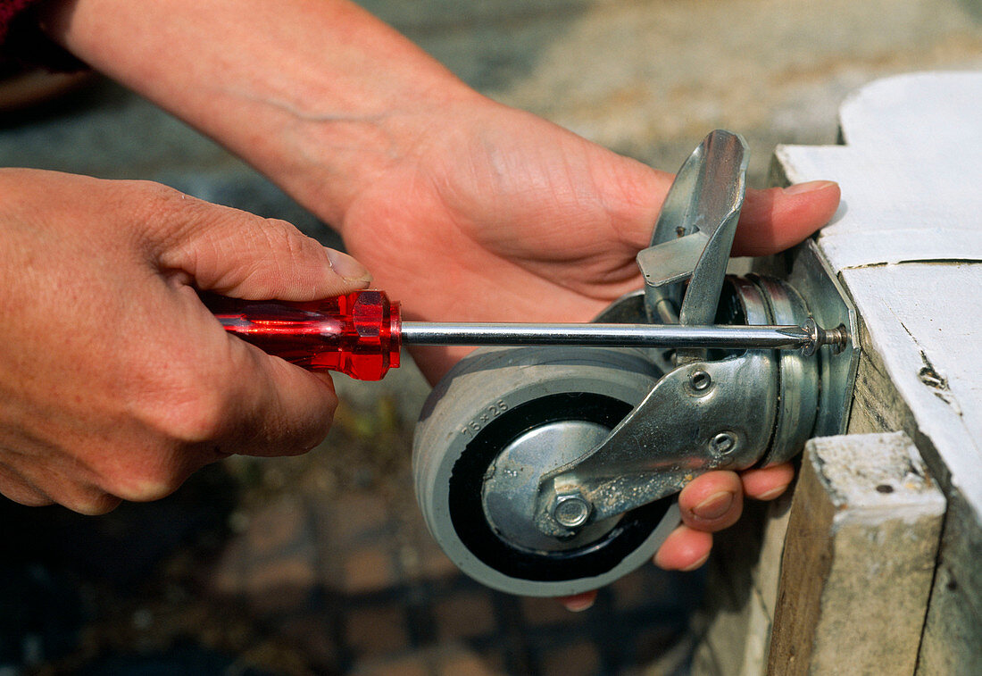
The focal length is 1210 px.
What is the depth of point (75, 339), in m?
0.322
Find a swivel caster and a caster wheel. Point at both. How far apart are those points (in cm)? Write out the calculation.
Swivel caster: pixel (629, 411), depth ≈ 36.6 cm
Caster wheel: pixel (511, 461), depth ≈ 36.4 cm
Gap in the image plane ≈ 3.9 cm
Depth gap = 36.6 − 36.4 = 0.2 cm
Straight-line distance = √(gap in the image plane² + depth gap²) = √(3.9² + 0.2²) = 3.9 cm
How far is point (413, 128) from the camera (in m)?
0.467
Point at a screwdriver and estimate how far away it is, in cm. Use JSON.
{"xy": [384, 334], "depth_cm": 34.1}
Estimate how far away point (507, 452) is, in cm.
36.3
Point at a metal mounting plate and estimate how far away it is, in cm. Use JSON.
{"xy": [828, 316], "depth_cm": 34.4}
